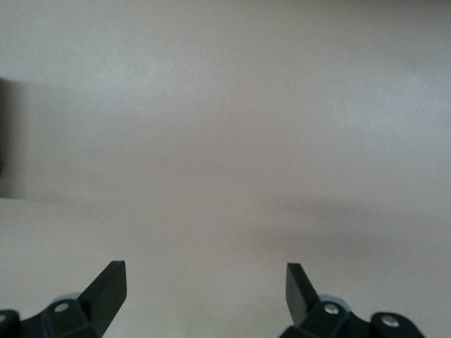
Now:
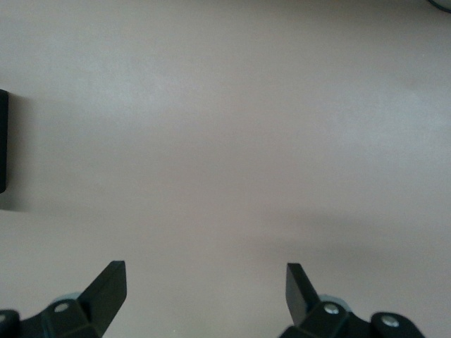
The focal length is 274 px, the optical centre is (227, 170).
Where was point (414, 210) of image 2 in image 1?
[413, 194]
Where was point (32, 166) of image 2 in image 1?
[26, 153]
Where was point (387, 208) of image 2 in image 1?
[385, 193]
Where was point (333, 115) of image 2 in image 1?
[332, 98]
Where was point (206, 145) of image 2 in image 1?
[203, 130]
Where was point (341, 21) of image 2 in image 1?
out of view
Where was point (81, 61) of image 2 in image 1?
[72, 43]
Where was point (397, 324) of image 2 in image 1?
on the gripper
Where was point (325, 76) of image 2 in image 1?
[324, 58]
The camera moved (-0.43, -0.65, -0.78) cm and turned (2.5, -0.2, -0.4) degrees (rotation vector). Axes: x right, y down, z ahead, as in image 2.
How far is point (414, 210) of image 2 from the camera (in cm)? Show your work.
Same point in image 1: (413, 194)
Lens distortion: small
With the camera's turn undone = (413, 194) rotated by (-2.5, 0.2, 0.4) degrees = (415, 207)
Parallax in y = 207 - 210 = -3 px, too small to triangulate
Depth by eye ≈ 59.1 cm
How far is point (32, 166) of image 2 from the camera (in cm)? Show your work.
Same point in image 1: (26, 153)
Lens distortion: small
With the camera's turn undone = (26, 153) rotated by (-2.5, 0.2, 0.4) degrees = (28, 164)
Parallax in x = 28 - 32 = -4 px, too small to triangulate
Depth by eye ≈ 59.0 cm
